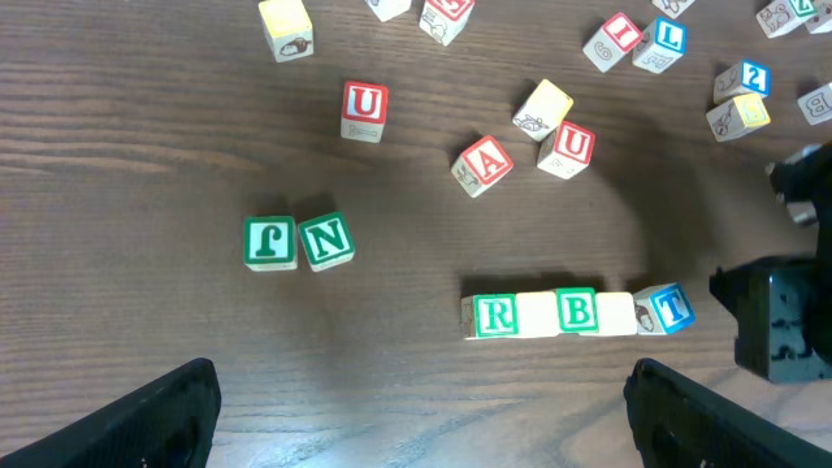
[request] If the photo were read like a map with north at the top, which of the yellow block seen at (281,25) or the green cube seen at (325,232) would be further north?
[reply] The yellow block
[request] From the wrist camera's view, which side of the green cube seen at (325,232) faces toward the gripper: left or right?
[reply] Right
